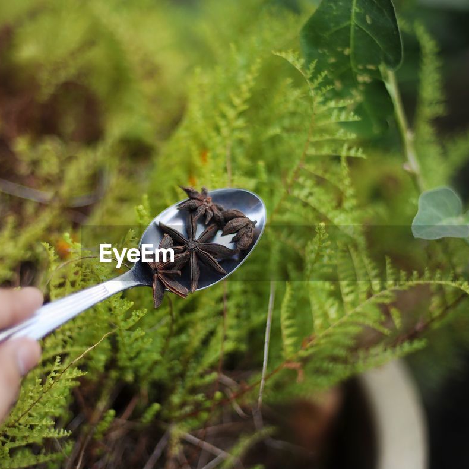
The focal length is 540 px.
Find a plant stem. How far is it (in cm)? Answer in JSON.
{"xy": [404, 127], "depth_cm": 24.6}
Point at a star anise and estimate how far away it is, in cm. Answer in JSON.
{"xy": [198, 248], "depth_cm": 20.5}
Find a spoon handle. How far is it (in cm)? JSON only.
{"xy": [27, 328], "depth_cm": 16.5}
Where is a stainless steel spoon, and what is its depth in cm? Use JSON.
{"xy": [103, 291], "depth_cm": 18.5}
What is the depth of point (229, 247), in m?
0.210
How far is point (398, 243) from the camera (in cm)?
30.3
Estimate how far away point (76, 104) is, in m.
0.329
